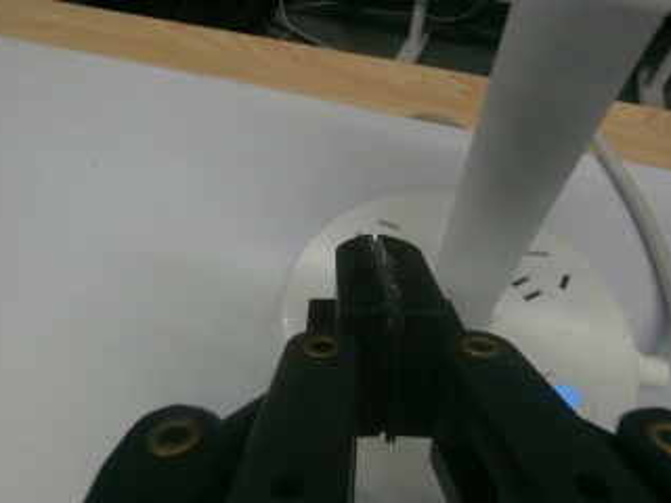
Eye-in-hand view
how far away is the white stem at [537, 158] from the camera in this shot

3.6 in

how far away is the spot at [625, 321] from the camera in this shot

6.0 in

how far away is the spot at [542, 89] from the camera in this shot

3.2 in

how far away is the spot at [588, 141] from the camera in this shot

3.5 in

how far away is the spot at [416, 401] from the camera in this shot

3.1 in

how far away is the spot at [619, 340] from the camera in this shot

5.8 in

